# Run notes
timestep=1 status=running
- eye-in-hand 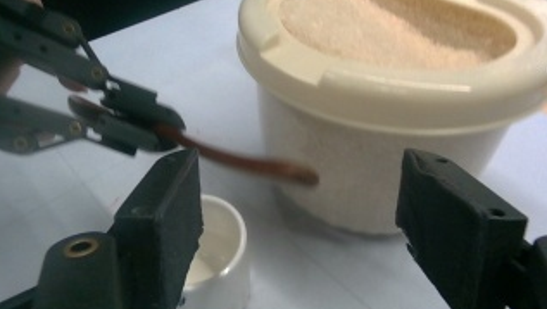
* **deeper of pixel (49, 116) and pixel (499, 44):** pixel (499, 44)
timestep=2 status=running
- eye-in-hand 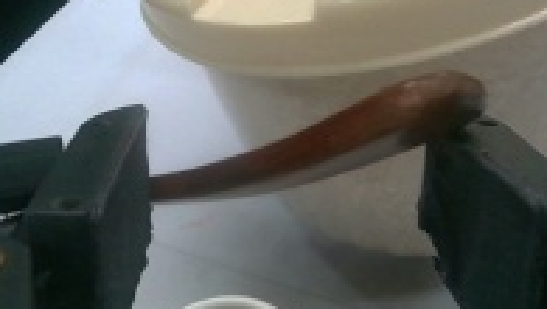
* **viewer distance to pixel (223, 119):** 0.38 m
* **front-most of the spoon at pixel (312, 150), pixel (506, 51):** the spoon at pixel (312, 150)
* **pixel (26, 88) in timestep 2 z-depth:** 0.49 m
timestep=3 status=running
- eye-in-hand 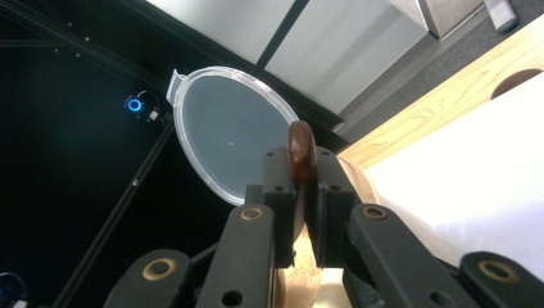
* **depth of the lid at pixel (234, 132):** 0.25 m
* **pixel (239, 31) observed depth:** 1.67 m
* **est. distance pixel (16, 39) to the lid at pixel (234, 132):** 1.50 m
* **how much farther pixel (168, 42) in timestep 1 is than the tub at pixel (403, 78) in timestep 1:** 0.33 m
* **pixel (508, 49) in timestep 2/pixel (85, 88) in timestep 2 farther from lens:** pixel (85, 88) in timestep 2
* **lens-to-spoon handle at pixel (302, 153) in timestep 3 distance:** 0.09 m
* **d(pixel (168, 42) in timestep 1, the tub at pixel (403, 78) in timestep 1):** 0.41 m
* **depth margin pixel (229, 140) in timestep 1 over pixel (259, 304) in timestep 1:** 0.12 m
